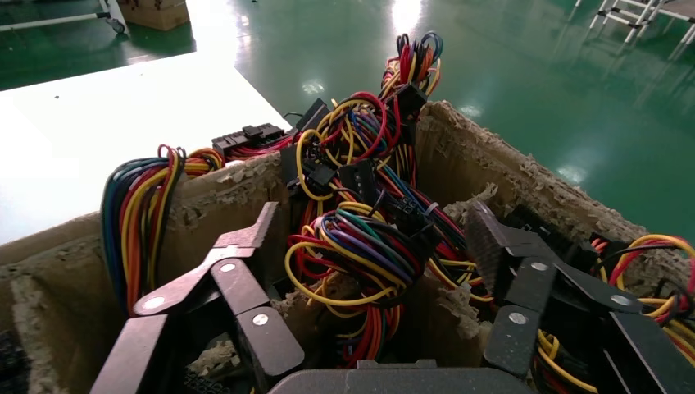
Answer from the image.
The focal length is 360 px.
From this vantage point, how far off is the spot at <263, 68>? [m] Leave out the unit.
2.090
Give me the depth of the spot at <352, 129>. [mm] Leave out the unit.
184
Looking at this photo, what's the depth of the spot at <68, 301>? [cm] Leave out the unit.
18.1
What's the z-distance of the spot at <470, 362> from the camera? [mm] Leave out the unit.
184
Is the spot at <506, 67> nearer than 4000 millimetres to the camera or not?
yep
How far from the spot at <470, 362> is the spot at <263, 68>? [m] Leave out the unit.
2.166
